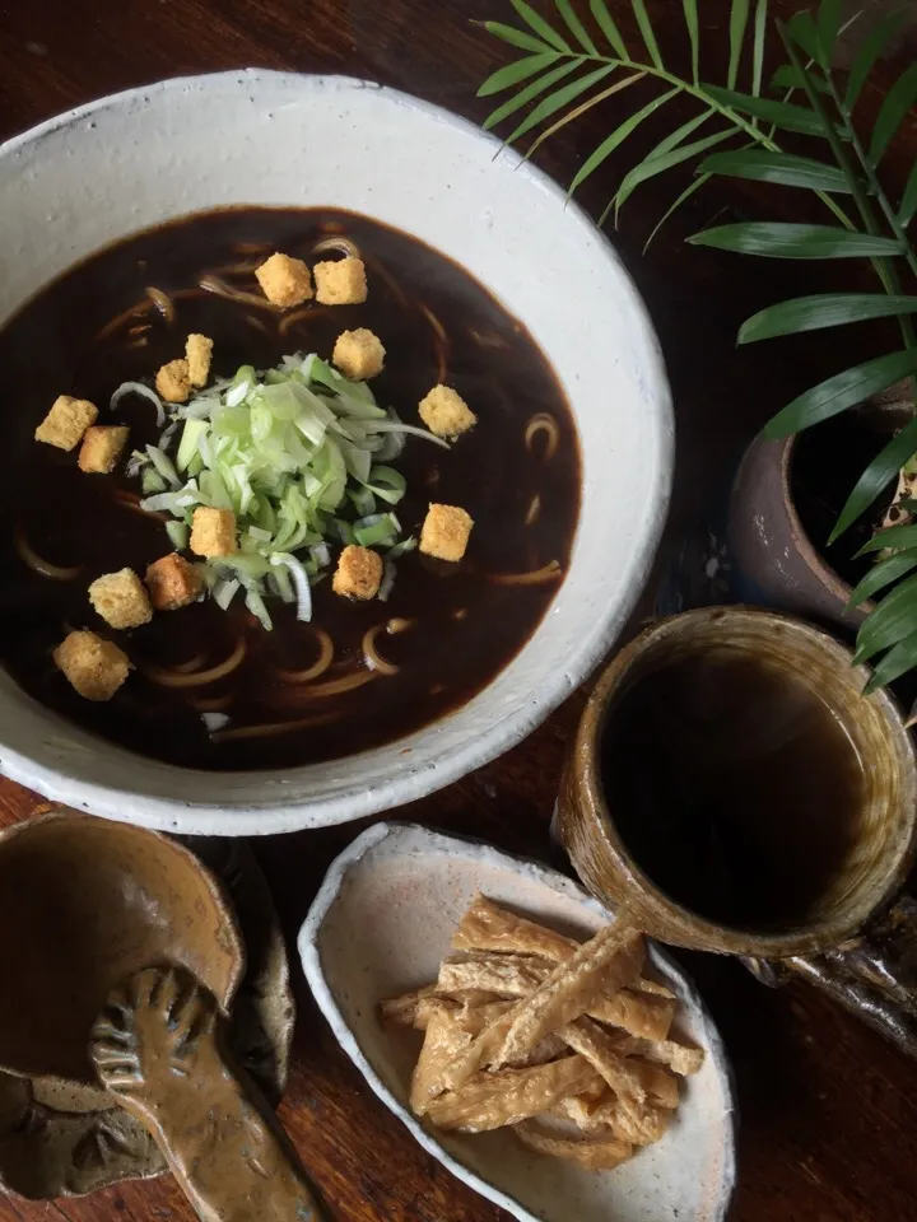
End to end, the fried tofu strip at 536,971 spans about 7.6 centimeters.
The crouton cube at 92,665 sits 45.5 centimeters from the camera.
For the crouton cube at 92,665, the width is 1.8 centimeters.
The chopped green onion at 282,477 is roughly 8.2 centimeters across.
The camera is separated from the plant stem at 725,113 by 41.8 centimeters.
